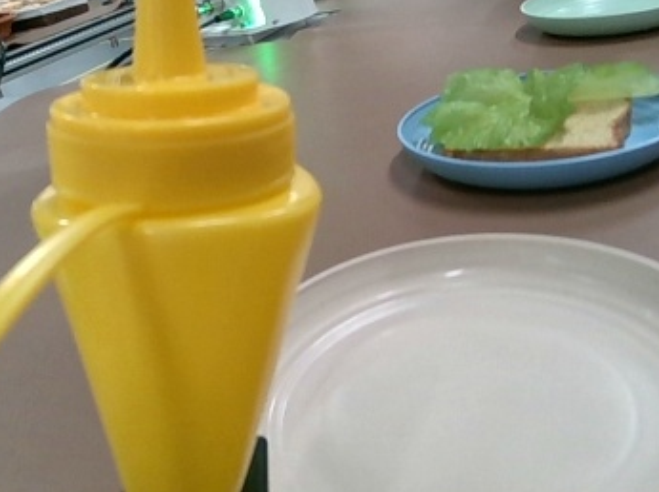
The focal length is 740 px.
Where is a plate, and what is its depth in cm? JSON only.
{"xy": [533, 405], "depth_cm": 28.4}
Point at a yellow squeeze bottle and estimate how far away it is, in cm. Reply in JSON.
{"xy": [178, 294], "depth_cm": 9.8}
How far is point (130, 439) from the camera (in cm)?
10.9
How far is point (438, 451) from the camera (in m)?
0.274
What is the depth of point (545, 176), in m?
0.441
